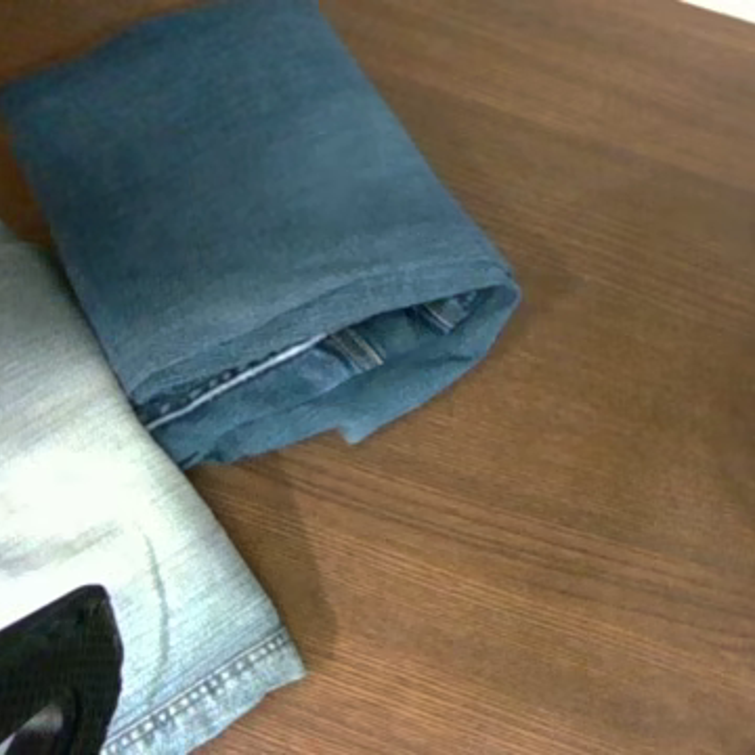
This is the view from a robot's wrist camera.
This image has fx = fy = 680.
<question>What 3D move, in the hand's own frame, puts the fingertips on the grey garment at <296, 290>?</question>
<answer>left: 7.1 cm, down: 2.6 cm, forward: 21.9 cm</answer>
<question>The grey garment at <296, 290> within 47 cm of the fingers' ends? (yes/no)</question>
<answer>yes</answer>
